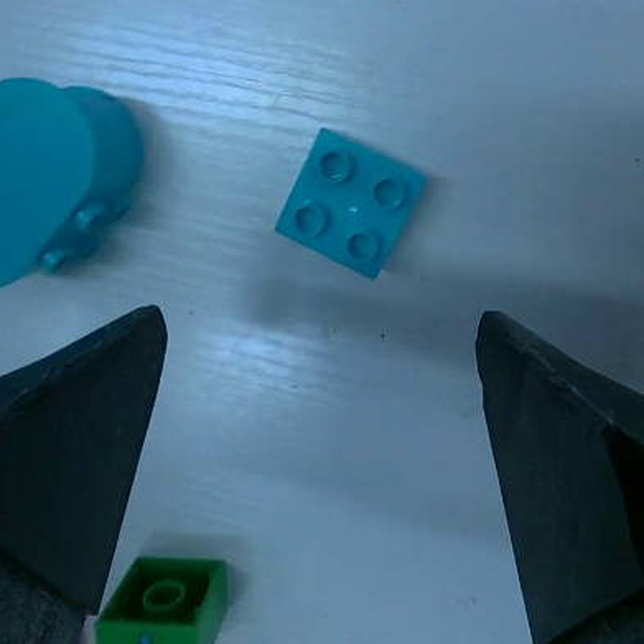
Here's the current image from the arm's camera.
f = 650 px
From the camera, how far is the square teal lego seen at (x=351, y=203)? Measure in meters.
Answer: About 0.173 m
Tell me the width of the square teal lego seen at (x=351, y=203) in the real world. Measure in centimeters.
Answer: About 3.2 cm
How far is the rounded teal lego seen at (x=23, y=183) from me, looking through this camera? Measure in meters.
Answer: About 0.166 m
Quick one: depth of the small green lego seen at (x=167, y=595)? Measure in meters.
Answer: About 0.209 m
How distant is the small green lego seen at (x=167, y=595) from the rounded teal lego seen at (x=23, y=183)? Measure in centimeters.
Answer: About 13.9 cm
